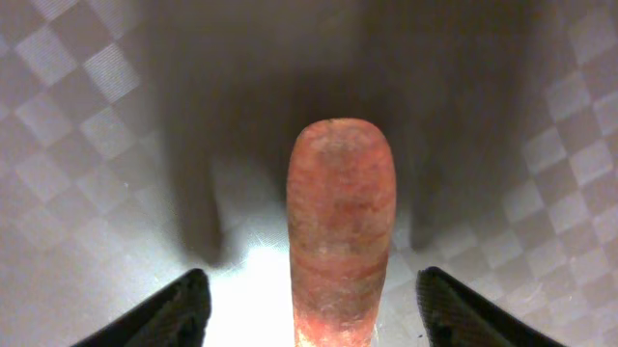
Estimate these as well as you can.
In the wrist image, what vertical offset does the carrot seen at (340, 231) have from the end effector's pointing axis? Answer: 1.1 in up.
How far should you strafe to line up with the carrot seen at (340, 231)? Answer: 0.3 in right.
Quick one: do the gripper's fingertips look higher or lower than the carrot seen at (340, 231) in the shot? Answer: Lower.
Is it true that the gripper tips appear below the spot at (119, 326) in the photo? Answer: No.
